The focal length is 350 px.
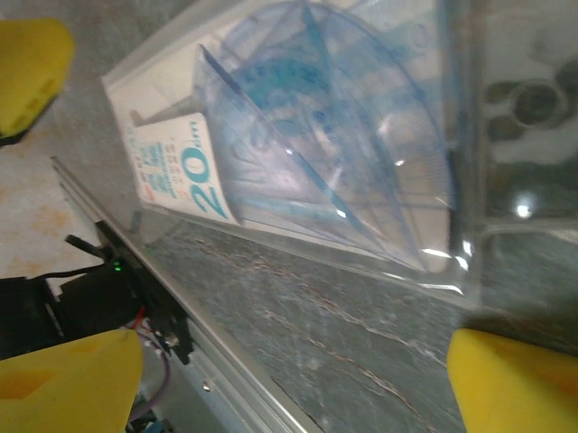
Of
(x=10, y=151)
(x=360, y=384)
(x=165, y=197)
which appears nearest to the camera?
(x=360, y=384)

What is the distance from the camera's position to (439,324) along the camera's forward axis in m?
0.096

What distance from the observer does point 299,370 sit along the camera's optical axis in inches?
6.68

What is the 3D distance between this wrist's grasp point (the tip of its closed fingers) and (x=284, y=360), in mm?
94

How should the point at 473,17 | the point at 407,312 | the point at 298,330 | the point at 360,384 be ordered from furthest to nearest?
the point at 298,330 > the point at 360,384 > the point at 407,312 > the point at 473,17

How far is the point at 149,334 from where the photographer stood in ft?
1.220

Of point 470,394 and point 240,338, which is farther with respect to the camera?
point 240,338

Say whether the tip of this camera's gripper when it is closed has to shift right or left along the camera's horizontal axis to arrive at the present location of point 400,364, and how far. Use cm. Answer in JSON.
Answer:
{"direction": "right", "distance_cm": 3.5}

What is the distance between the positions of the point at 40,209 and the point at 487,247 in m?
0.657

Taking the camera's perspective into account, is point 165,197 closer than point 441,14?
No

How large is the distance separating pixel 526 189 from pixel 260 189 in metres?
0.091

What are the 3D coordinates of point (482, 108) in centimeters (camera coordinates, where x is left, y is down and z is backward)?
(-3.7, -2.1, -6.9)

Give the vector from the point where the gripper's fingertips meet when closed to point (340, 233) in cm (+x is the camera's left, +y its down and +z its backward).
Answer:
(-1.5, -2.9, -1.9)

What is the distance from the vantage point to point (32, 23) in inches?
6.99

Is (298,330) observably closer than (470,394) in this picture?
No

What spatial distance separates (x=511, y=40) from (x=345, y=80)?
0.125ft

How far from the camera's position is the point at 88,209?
458 millimetres

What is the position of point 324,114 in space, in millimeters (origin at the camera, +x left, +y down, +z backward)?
(-9, -28, -99)

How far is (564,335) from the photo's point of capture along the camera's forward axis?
7.3cm

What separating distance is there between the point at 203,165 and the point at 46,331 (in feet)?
0.781

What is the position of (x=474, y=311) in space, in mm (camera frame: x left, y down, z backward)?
(-45, 24, -86)

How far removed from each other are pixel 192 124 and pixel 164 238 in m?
0.133

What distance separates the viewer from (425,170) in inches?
3.25

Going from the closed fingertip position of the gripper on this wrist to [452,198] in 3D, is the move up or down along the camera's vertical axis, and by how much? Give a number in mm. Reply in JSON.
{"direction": "up", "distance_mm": 39}

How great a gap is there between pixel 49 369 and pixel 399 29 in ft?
0.333

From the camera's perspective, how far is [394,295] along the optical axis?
10.5cm

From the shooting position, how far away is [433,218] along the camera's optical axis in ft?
0.280
